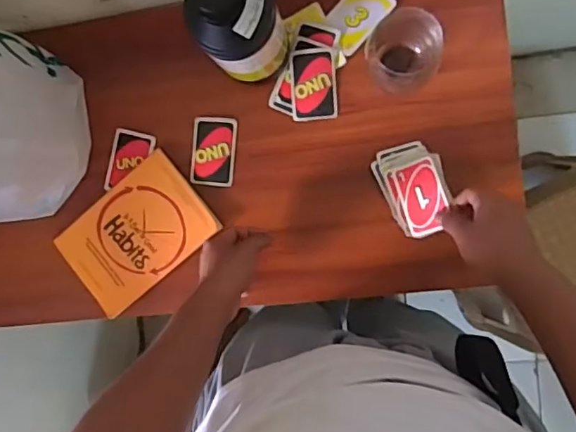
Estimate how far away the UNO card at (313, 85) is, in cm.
70.0
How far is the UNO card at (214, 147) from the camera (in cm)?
73.1
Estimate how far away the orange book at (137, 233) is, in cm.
74.4
